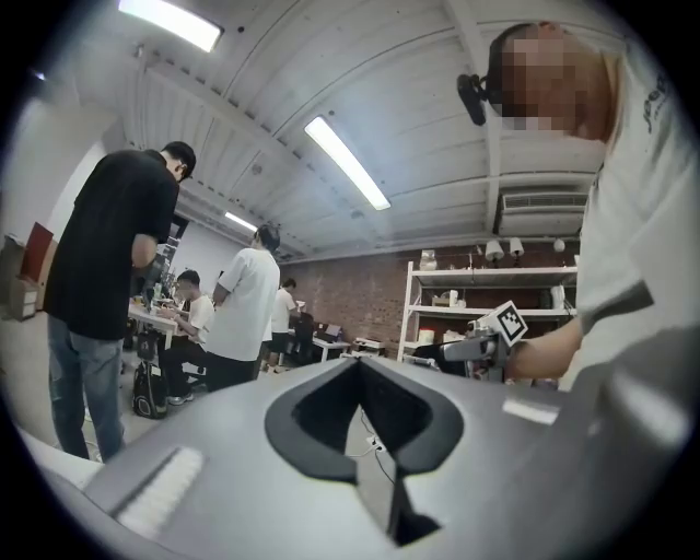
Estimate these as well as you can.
| the point at column 251, row 190 distance to camera (meters) | 2.37 |
| the point at column 342, row 182 distance to camera (meters) | 2.04 |
| the point at column 420, row 182 distance to camera (meters) | 1.79 |
| the point at column 395, row 322 distance to camera (meters) | 2.57 |
| the point at column 410, row 226 distance to camera (meters) | 2.72 |
| the point at column 208, row 261 distance to camera (meters) | 3.49 |
